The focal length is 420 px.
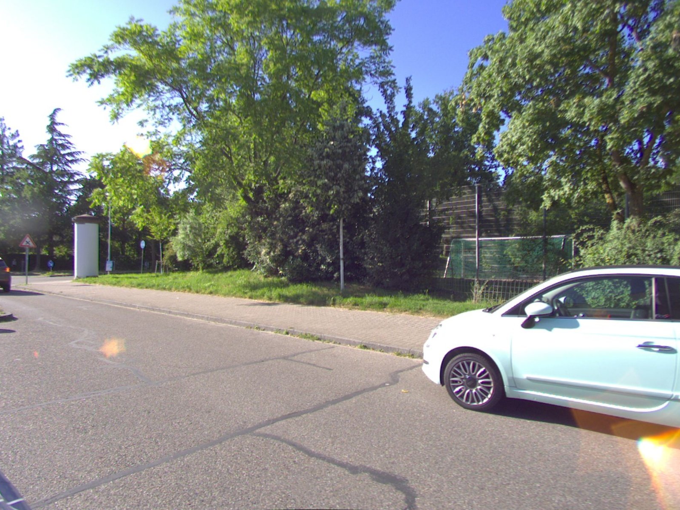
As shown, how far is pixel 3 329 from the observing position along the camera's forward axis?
890cm

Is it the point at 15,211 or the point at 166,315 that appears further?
the point at 15,211

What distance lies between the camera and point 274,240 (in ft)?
53.4

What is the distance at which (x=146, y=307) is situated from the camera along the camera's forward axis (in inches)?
533

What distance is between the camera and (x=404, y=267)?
528 inches

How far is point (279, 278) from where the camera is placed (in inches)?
678

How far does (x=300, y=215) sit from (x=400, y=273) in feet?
14.9

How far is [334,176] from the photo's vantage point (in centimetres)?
1297

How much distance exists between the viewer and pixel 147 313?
497 inches

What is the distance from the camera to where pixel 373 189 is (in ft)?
48.4

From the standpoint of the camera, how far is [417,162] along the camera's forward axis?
12.9 meters

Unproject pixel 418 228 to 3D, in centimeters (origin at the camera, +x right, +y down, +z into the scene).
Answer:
(247, -83, 1359)

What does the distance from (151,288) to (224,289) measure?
15.2 ft

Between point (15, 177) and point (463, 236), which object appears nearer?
point (463, 236)

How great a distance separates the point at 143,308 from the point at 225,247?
7.18 metres

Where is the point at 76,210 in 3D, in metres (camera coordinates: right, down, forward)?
(-32.59, -5.34, 50.75)

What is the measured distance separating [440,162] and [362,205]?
3.17m

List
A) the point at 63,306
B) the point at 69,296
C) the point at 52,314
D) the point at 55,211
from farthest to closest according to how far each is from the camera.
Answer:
the point at 55,211 → the point at 69,296 → the point at 63,306 → the point at 52,314

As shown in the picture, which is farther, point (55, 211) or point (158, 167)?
point (55, 211)

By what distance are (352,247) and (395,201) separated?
2224 mm

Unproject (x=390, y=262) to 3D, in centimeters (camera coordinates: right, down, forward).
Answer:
(156, 21, 1328)

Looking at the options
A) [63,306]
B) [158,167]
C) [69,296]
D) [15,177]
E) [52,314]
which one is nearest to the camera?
[52,314]

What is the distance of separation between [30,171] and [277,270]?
175 feet
